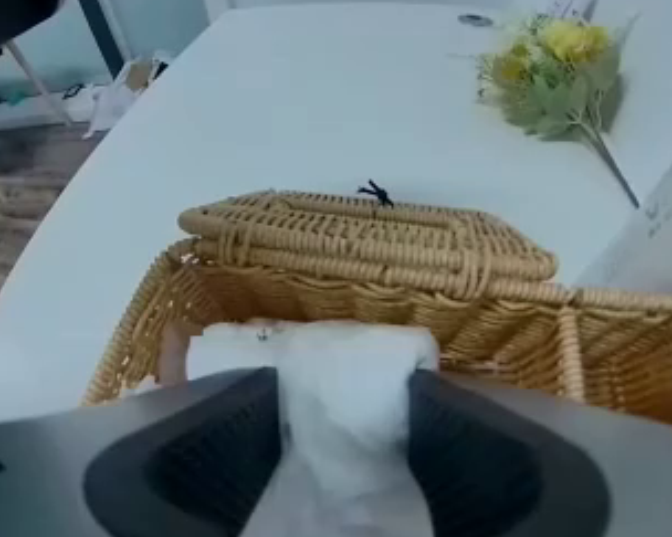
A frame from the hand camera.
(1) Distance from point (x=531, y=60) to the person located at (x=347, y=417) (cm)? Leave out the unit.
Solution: not found
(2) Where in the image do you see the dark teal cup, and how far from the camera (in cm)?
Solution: dark teal cup not visible
